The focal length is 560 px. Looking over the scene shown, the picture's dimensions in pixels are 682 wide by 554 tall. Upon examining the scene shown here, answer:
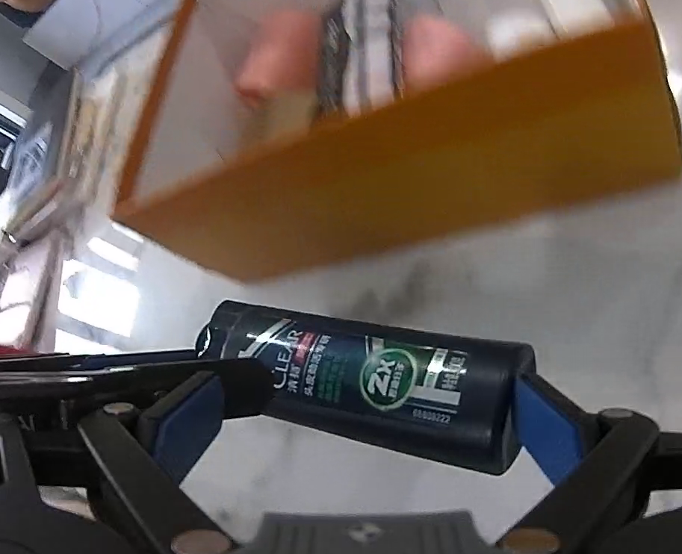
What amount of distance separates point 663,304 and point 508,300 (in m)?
0.082

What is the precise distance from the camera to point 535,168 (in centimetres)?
23.8

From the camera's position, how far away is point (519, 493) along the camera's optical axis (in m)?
0.246

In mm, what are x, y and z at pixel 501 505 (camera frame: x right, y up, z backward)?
(76, -112, -249)

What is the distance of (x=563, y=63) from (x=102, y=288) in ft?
1.618

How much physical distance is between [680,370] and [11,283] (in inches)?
28.96

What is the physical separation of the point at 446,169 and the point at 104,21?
2357 millimetres

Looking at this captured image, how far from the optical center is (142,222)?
31.7 centimetres

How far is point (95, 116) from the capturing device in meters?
0.684

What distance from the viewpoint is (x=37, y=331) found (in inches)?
23.59

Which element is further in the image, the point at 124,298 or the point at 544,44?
the point at 124,298

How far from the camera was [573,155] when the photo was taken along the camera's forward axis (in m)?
0.228

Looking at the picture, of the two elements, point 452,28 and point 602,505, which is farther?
point 452,28

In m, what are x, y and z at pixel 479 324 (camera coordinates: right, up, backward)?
(0.073, -0.025, -0.290)

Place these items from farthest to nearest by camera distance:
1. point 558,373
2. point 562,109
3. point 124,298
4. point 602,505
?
1. point 124,298
2. point 558,373
3. point 562,109
4. point 602,505

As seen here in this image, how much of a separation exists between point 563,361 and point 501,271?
0.062 metres

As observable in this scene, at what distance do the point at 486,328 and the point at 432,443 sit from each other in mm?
158

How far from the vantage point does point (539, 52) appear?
0.179m

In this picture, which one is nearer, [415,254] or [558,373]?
[558,373]

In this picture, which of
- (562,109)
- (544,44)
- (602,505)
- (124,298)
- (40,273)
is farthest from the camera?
(40,273)

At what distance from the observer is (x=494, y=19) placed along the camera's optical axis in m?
0.352

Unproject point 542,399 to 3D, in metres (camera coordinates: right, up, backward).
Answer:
(0.043, -0.027, -0.114)

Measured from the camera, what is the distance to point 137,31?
1933 mm
